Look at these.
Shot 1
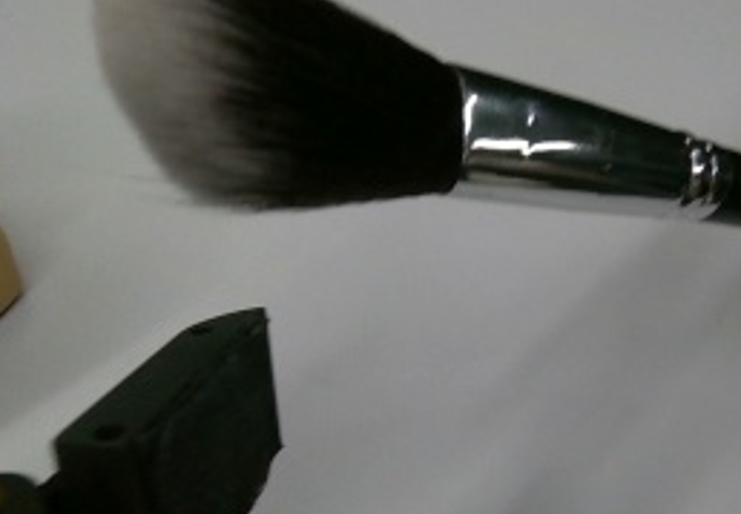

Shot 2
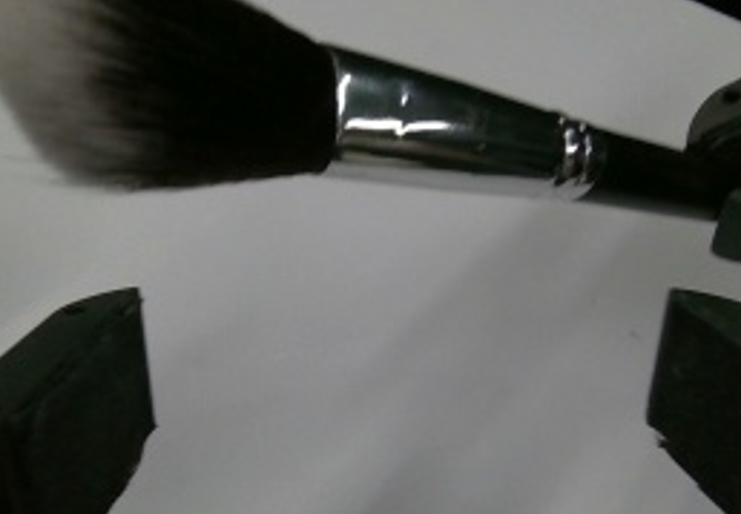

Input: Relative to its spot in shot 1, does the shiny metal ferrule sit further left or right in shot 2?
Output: Left
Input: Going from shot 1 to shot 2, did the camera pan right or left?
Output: Right
